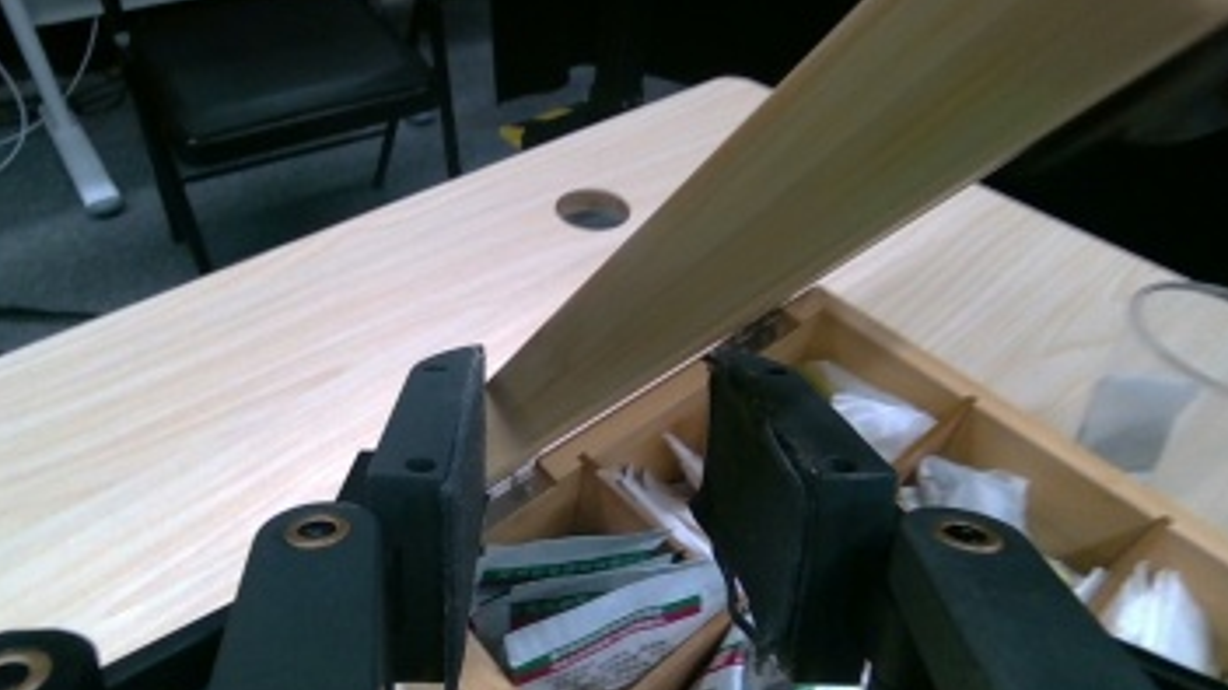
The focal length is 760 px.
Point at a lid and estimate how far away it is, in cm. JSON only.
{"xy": [949, 71], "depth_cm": 5.3}
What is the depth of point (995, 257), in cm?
47.9
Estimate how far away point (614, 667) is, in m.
0.219
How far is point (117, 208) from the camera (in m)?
1.519
